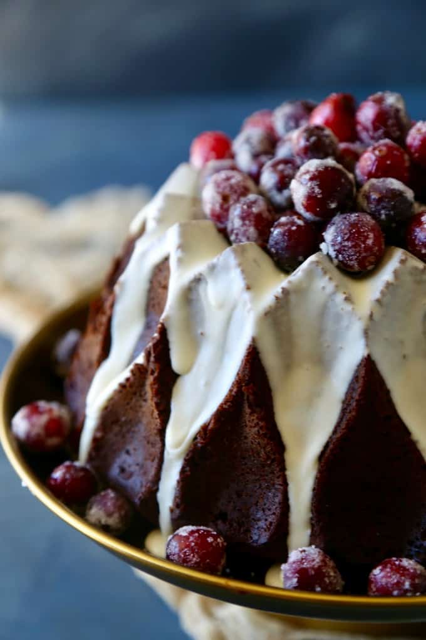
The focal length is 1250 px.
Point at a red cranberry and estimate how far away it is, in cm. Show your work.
Pixel: (322, 189)
Edge pixels: (293, 201), (352, 177)
Size in pixels = √((352 − 293)² + (201 − 177)²) = 64 px
Physical size ≈ 1.6 cm
Distance = focal length × physical size / size in pixels = 1250 × 1.6 / 64 = 31.2 cm
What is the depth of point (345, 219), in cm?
30.7
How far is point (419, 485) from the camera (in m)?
0.314
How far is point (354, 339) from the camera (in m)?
0.306
